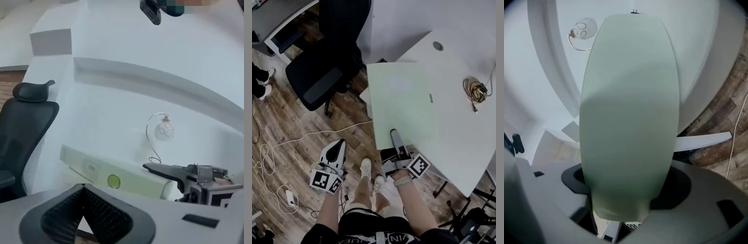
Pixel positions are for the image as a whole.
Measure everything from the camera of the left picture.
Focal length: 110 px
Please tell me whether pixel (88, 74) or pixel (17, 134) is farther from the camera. pixel (88, 74)
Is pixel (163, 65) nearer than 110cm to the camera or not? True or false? true
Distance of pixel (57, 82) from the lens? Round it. approximately 70cm
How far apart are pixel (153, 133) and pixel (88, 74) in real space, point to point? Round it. approximately 74cm
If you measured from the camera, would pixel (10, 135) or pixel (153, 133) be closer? pixel (10, 135)
